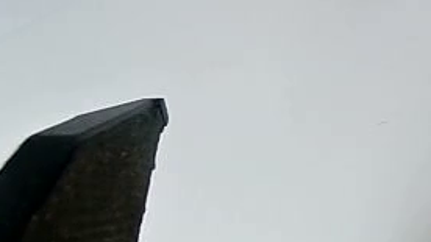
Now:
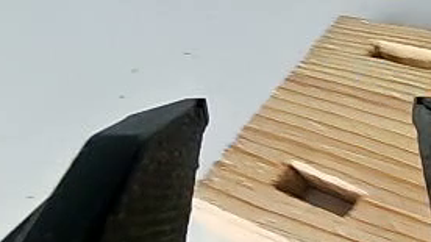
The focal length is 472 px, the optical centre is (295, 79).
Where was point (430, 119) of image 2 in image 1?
on the gripper
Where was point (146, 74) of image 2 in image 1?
out of view
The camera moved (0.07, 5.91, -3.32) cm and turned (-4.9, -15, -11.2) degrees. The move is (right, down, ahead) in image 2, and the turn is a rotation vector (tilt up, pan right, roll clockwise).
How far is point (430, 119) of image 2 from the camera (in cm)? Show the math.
Match in image 1: it moves with the camera, so can't triangulate
Estimated depth: about 9.0 cm
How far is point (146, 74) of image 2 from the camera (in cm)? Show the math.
Match in image 1: out of view, so can't triangulate
Estimated depth: about 31.2 cm
